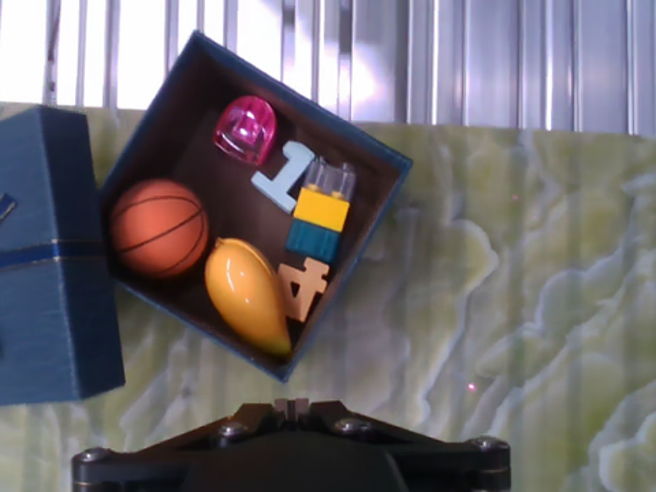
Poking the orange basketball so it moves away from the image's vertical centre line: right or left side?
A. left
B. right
B

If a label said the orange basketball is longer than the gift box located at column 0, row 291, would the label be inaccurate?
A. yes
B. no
A

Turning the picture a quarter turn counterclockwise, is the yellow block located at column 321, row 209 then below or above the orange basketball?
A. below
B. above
B

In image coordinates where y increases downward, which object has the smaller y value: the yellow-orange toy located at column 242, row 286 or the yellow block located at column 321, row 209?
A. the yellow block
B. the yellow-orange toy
A

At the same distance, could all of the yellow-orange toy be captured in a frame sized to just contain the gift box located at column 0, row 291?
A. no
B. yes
B

